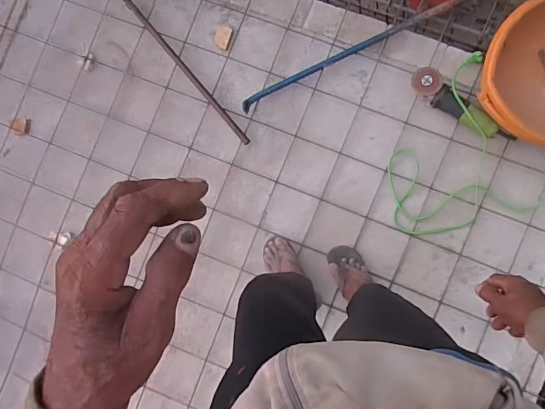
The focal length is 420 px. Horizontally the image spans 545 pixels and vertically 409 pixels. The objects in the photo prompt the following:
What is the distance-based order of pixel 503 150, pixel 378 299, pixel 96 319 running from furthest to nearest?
1. pixel 503 150
2. pixel 378 299
3. pixel 96 319

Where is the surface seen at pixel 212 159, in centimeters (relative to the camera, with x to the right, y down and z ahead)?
(-19.4, -14.8, 136.7)

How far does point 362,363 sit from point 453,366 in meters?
0.082

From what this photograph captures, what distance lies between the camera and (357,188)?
132.0 cm

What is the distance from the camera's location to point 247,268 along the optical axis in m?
1.356

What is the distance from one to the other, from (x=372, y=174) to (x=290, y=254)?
35.7 cm

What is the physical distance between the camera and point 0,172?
4.870 feet

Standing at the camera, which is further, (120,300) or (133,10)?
(133,10)

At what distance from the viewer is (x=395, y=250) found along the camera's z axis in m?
1.318

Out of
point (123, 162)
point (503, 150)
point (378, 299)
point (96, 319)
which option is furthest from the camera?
point (123, 162)

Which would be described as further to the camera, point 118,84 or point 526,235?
point 118,84

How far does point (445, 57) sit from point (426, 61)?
58 millimetres

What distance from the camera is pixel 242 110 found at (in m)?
1.340

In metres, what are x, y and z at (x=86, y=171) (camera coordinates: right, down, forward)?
(-0.617, -0.112, 1.422)

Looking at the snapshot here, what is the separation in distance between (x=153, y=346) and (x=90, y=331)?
0.034 m

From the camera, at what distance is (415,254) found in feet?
4.300

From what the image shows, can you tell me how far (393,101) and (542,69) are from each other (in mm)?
435

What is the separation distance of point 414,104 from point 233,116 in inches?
22.23

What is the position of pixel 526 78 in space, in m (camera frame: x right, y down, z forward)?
(0.766, -0.379, 1.224)

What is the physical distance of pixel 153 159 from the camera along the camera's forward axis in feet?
4.585

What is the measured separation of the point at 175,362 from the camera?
1445mm

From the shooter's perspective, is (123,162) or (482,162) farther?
(123,162)

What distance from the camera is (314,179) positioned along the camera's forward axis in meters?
1.338
